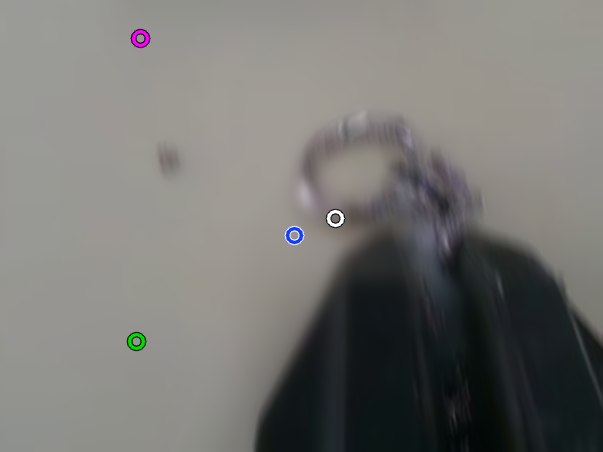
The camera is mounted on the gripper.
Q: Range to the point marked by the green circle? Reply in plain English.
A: About 0.099 metres from the camera.
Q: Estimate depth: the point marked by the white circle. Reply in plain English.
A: The point marked by the white circle sits about 0.106 metres away.
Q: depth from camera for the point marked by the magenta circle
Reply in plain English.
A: About 0.133 metres.
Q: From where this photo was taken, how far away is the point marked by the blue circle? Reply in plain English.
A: 0.106 metres or so.
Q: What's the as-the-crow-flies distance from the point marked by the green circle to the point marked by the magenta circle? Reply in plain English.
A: Close to 0.060 metres.
